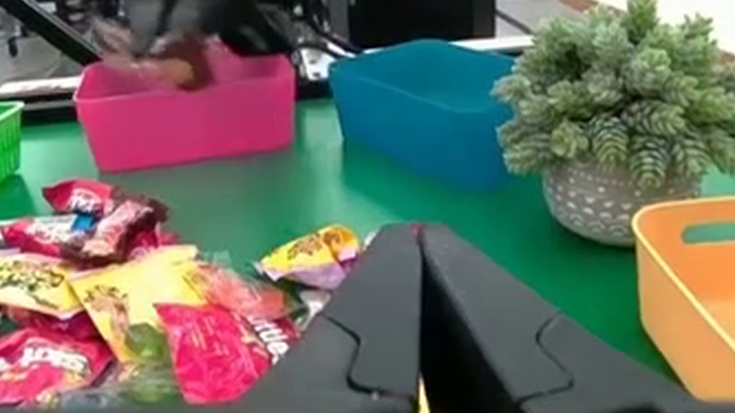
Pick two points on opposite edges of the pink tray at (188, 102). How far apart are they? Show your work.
True span ≈ 18.6 cm
Edges: (78, 119), (294, 88)
Span in pixels = √((294 - 78)² + (119 - 88)²) = 218 px
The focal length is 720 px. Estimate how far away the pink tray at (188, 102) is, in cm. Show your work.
Depth = focal length · true span / span in pixels = 720 · 18.6 / 218 = 61.4 cm
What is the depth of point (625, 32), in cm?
41.8
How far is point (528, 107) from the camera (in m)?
0.417
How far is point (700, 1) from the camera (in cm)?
100.5
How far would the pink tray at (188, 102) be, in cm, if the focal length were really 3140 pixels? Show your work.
Depth = focal length · true span / span in pixels = 3140 · 18.6 / 218 = 267.9 cm
